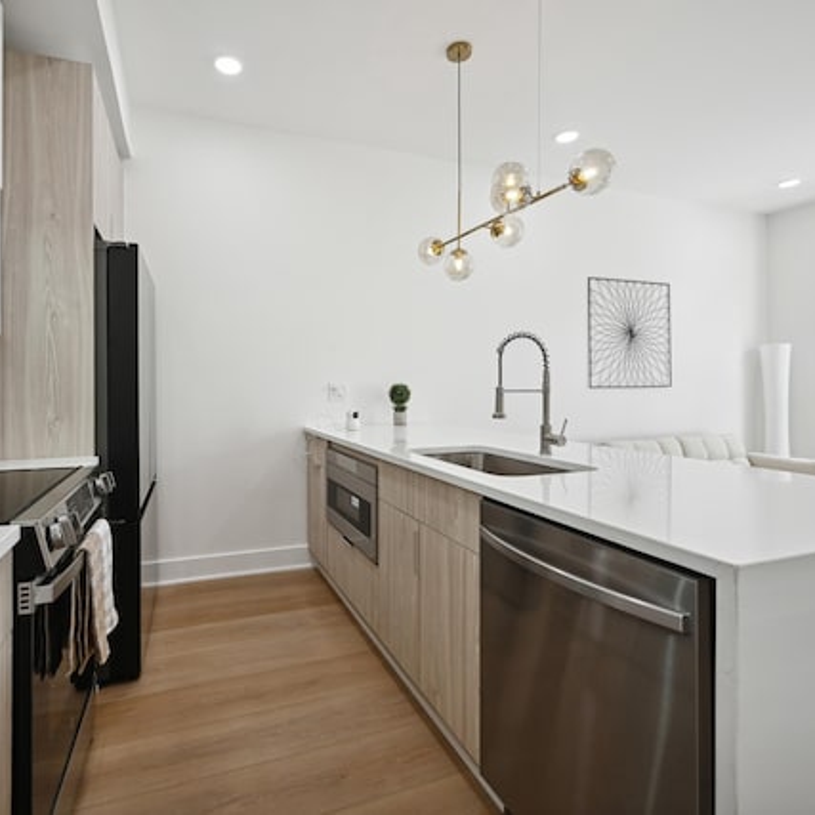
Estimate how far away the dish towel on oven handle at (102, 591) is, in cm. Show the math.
Edges: (94, 523), (108, 657)
Actual size ~ 36.4 cm
Apparent size = sqrt((108 - 94)**2 + (657 - 523)**2) = 135 px
Focal length ~ 510 px
Depth = focal length * actual size / apparent size = 510 * 36.4 / 135 = 137.5 cm
